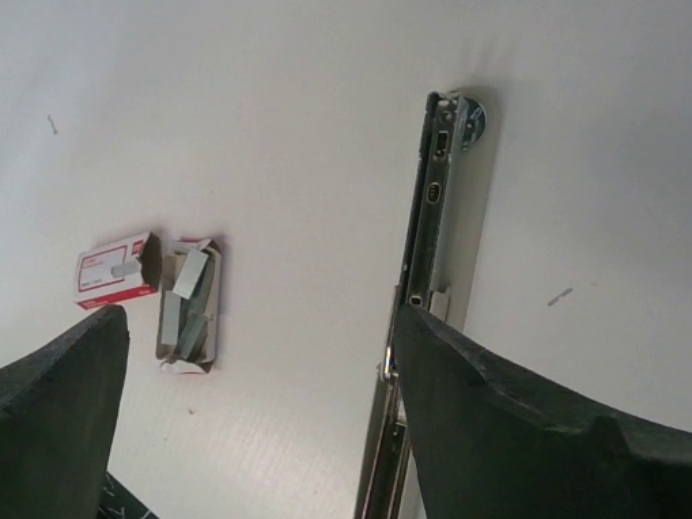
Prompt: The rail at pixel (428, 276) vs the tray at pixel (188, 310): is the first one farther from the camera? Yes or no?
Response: No

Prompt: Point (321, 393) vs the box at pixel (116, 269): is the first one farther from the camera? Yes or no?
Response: No

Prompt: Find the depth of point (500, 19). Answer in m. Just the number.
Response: 0.310

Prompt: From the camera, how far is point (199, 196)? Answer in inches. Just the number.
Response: 14.8

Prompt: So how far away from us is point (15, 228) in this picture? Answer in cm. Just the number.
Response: 45.2

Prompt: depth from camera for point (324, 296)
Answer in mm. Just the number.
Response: 327

